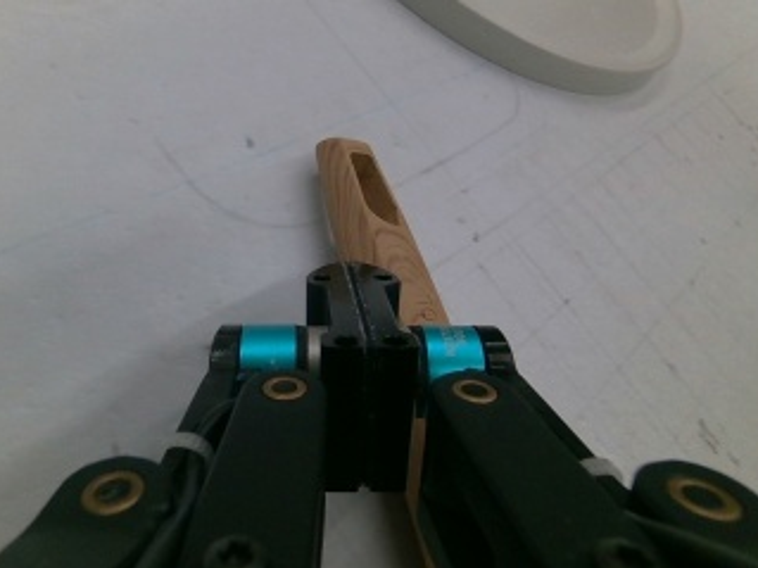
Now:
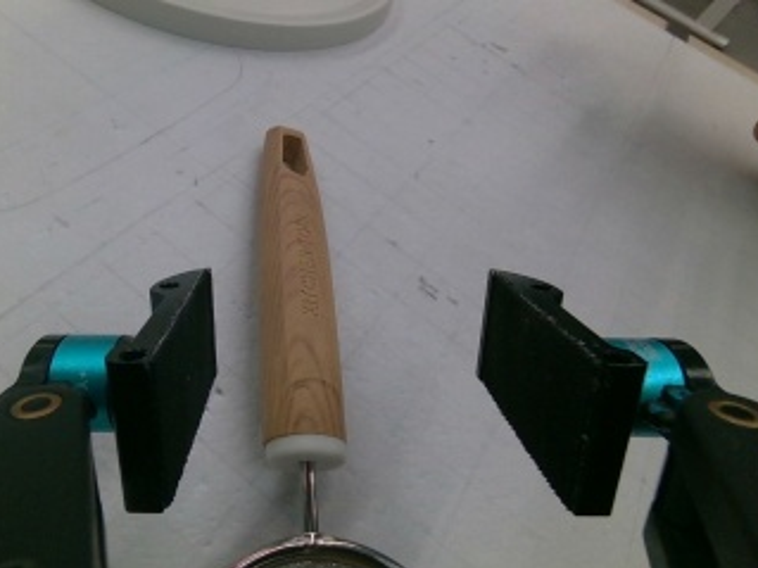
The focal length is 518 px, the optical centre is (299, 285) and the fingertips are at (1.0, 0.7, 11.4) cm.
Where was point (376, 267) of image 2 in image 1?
[657, 395]
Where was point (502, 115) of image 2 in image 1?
out of view
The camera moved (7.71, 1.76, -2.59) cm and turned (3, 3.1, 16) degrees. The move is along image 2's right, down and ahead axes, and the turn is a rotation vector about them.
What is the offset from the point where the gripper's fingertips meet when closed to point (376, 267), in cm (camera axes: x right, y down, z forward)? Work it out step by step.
Same point in image 1: (657, 395)
Lens distortion: small
With the camera's turn undone = (657, 395) rotated by (-3, -3.1, -16) degrees = (639, 322)
Parallax in x = 639 - 376 = 263 px
Pixels from centre = 639 - 299 = 340 px
Depth = (focal length × move right - pixels from centre × move ahead) / parallax = (518 × 7.71 - 340 × (-2.59)) / 263 = (3993.78 - (-880.6)) / 263 = 4874.38 / 263 = 18.5 cm
Right of the camera = (x - centre x) × depth / focal length = (376 - 299) × 18.5 / 518 = 2.8 cm
Down from the camera = (y - centre y) × depth / focal length = (267 - 285) × 18.5 / 518 = -0.6 cm
From the fingertips = (right, down, depth) - fingertips = (2.8, -0.6, 18.5) - (1.0, 0.7, 11.4) = (1.8, -1.3, 7.1) cm
Between the fingers? no
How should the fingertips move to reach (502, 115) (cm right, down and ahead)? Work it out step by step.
Same point in image 1: out of view, so can't triangulate
Estimated depth ≈ 26.5 cm
Right of the camera = (x - centre x) × depth / focal length = (502 - 299) × 26.5 / 518 = 10.4 cm
Down from the camera = (y - centre y) × depth / focal length = (115 - 285) × 26.5 / 518 = -8.7 cm
From the fingertips = (right, down, depth) - fingertips = (10.4, -8.7, 26.5) - (1.0, 0.7, 11.4) = (9.4, -9.4, 15.1) cm
Between the fingers? no
